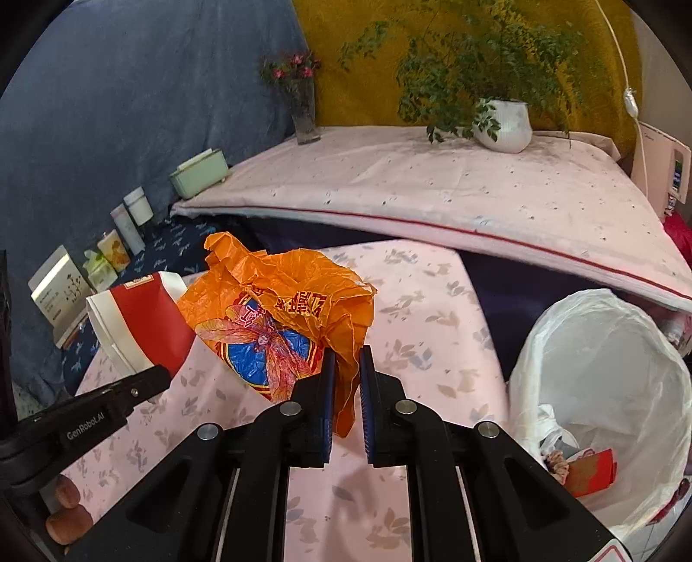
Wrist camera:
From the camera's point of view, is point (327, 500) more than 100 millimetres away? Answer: yes
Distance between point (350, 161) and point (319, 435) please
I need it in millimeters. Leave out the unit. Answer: 654
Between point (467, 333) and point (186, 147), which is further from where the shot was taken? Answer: point (186, 147)
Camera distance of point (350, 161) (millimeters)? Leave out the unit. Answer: 614
